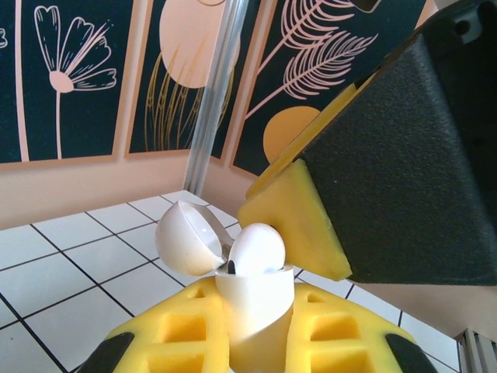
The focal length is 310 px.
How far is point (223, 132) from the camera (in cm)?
83.9
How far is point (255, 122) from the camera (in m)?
0.787
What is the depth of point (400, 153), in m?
0.068
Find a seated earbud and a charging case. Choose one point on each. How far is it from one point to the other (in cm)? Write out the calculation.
Seated earbud: pixel (256, 249), depth ≈ 8.0 cm
Charging case: pixel (255, 305), depth ≈ 7.2 cm
Gap in the image plane ≈ 1.2 cm
Depth gap = 8.0 − 7.2 = 0.8 cm
Distance = √(gap in the image plane² + depth gap²) = √(1.2² + 0.8²) = 1.4 cm
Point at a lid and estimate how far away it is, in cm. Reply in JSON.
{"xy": [187, 237], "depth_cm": 7.6}
